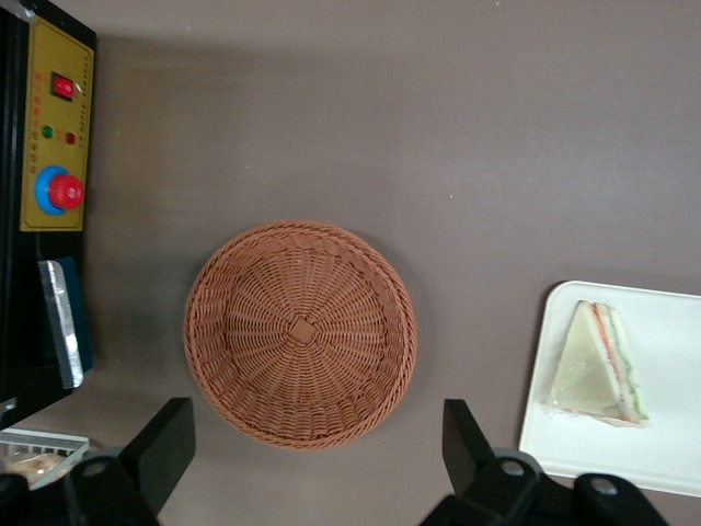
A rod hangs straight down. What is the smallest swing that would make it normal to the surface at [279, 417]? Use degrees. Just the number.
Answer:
52
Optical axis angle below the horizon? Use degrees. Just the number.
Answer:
82
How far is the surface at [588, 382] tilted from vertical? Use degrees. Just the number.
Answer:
19
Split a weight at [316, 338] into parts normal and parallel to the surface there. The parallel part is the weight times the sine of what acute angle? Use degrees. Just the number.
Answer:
3
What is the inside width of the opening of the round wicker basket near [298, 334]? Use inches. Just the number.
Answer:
11
